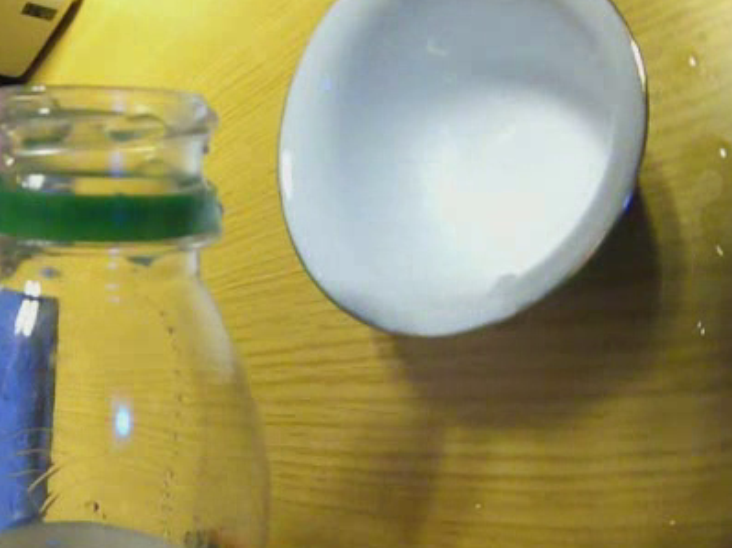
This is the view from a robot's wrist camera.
Input: Quick one: depth of point (30, 369)?
Options: 0.028 m | 0.062 m | 0.042 m
Output: 0.062 m
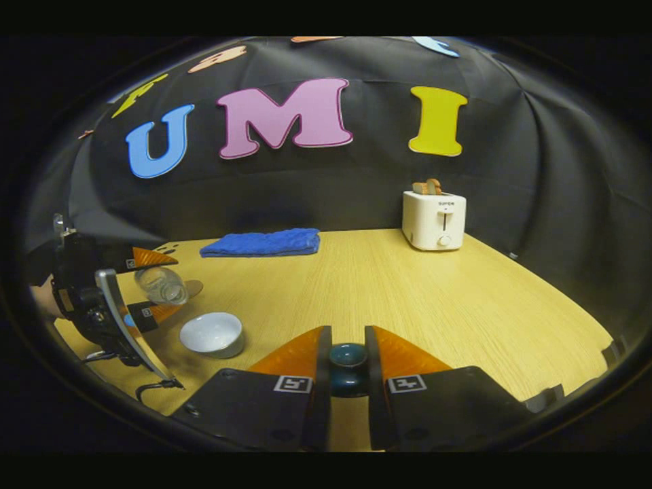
Input: Quick one: depth of the dark teal teacup lid near (348, 370)?
Options: 0.097 m | 0.455 m | 0.985 m | 0.210 m
Output: 0.097 m
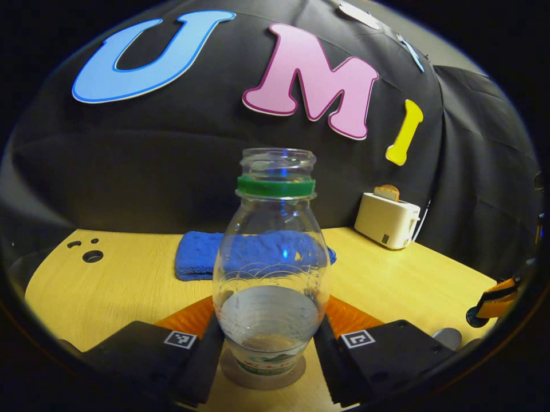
Input: Quick one: depth of point (295, 320)?
Options: 0.067 m | 0.097 m | 0.140 m | 0.202 m
Output: 0.067 m
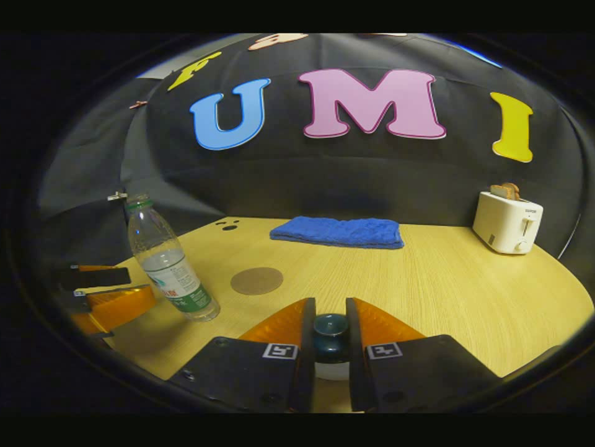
Input: Quick one: depth of the bottle near (170, 264)?
Options: 0.026 m | 0.052 m | 0.200 m | 0.102 m
Output: 0.200 m
